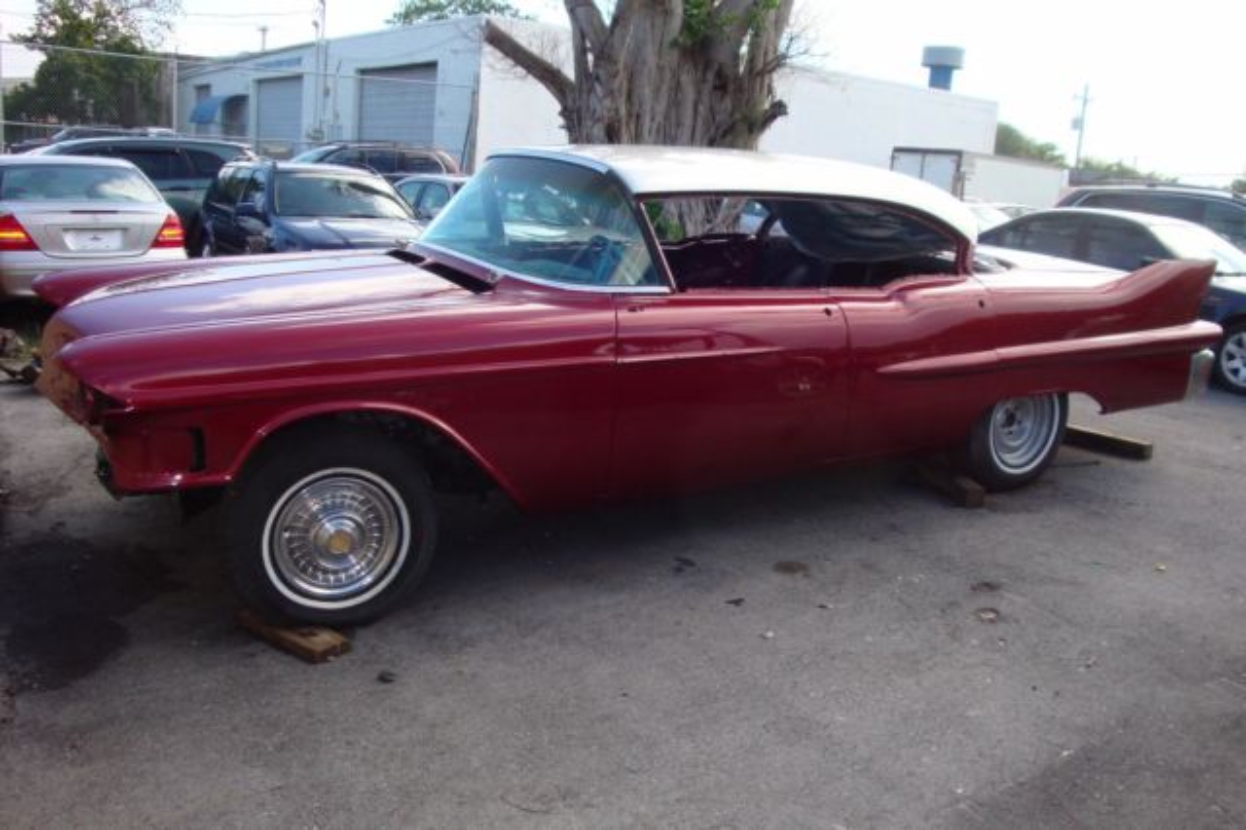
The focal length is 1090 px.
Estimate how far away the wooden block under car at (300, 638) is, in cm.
365.3
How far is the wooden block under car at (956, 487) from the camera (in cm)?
554.3
